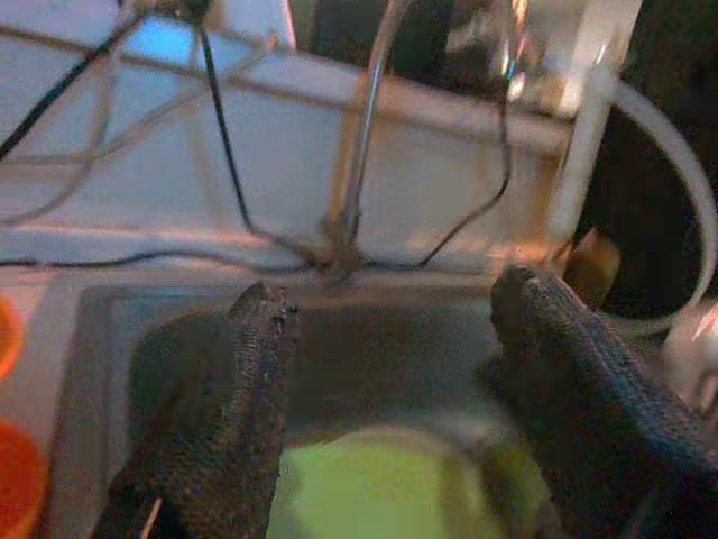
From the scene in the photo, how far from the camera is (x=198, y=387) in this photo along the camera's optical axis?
0.218 feet

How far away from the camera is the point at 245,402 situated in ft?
0.215

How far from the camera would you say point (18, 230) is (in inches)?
16.45

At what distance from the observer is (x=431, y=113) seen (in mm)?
558

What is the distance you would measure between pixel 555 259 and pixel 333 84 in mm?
404

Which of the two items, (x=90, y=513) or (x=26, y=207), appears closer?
(x=90, y=513)

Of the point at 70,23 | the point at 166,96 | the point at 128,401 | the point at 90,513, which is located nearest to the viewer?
the point at 90,513

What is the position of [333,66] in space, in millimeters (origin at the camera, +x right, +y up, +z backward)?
(-29, 224, -485)

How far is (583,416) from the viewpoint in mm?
68

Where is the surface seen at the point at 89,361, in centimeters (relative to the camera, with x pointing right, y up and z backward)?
(-18.3, -5.8, -30.5)

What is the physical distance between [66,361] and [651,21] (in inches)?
27.15

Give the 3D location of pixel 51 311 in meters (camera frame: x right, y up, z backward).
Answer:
(-0.247, -0.029, -0.361)

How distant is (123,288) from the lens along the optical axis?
1.367ft

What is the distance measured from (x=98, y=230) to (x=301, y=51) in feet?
0.903

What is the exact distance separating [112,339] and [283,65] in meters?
0.308

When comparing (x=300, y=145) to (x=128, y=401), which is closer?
(x=128, y=401)

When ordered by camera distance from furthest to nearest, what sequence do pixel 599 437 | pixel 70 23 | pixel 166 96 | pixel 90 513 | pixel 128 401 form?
pixel 166 96 → pixel 70 23 → pixel 128 401 → pixel 90 513 → pixel 599 437

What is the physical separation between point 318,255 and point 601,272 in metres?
0.368

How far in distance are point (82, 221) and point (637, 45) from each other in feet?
2.171

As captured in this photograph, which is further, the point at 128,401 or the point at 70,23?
the point at 70,23

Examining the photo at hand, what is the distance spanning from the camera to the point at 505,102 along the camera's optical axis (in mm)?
608

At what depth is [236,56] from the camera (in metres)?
0.434

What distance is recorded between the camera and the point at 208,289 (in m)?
0.451
